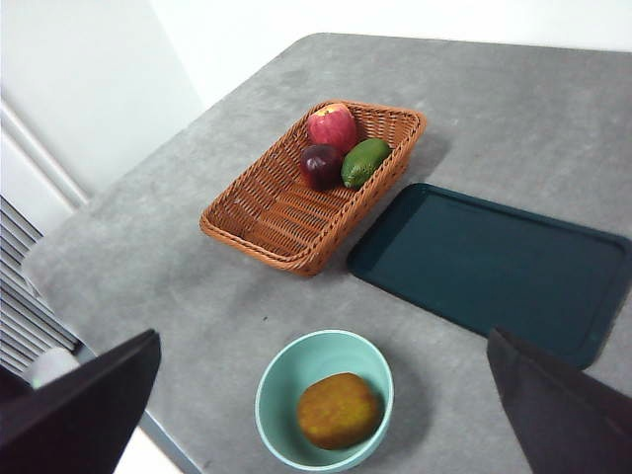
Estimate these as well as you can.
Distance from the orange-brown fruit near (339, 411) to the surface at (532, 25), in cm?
~69 cm
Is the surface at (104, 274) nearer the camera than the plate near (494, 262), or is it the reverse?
The plate near (494, 262)
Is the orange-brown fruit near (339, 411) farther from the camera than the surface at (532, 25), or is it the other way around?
The surface at (532, 25)
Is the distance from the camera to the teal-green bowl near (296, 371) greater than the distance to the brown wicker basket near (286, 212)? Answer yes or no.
No
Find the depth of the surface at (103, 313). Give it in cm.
~60 cm
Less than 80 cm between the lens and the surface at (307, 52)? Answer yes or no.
No
